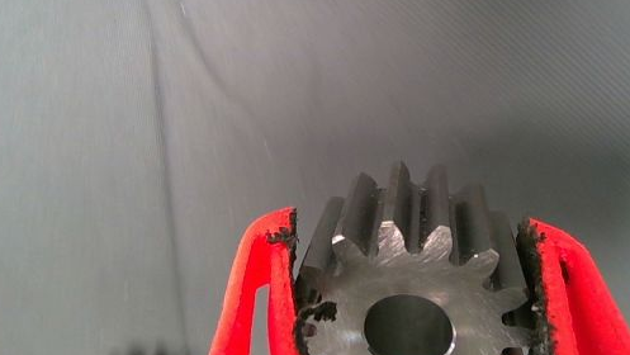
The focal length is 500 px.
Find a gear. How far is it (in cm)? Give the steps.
Position in the image: (411, 283)
Edges: (298, 286), (525, 286)
Apparent size = 525 - 298 = 227 px
Physical size: about 3.6 cm
Distance from the camera = focal length * physical size / apparent size = 500 * 3.6 / 227 = 7.9 cm
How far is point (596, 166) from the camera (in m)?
0.132
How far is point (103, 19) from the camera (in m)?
0.132
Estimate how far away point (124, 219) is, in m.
0.156
